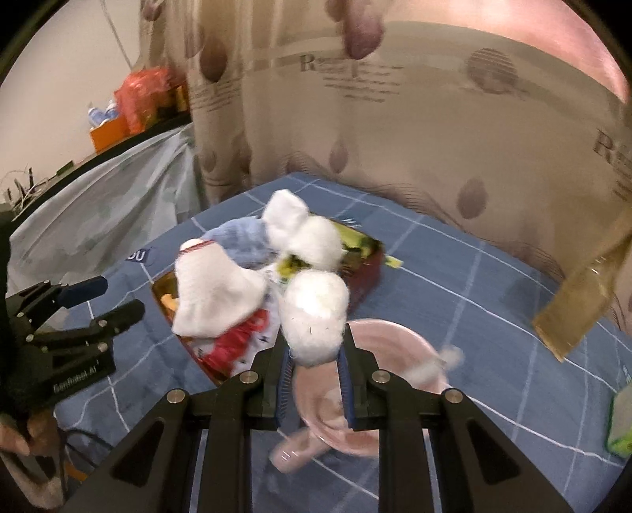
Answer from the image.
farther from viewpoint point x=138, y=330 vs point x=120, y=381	point x=138, y=330
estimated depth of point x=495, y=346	21.8 centimeters
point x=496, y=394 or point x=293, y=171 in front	point x=496, y=394
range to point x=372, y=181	47.0 centimeters
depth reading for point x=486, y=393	18.0 centimeters
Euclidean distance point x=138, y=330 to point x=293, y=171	52.0 centimeters
